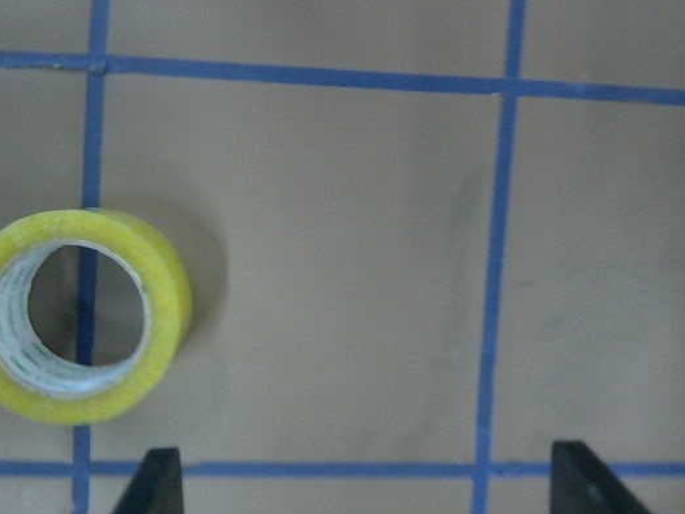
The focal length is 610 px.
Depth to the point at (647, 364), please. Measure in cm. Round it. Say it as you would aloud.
Thirty-nine centimetres.

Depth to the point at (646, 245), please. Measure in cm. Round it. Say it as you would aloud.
Thirty-nine centimetres.

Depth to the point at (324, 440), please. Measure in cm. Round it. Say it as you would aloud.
Thirty-seven centimetres.

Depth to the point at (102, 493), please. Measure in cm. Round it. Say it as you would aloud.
Thirty-six centimetres.

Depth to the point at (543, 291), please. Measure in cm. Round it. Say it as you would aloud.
Thirty-eight centimetres.

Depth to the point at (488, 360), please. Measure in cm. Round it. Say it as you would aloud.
Thirty-eight centimetres.

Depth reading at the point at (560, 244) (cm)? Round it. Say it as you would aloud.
Thirty-eight centimetres.

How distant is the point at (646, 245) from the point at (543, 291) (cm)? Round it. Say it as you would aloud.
Seven centimetres.

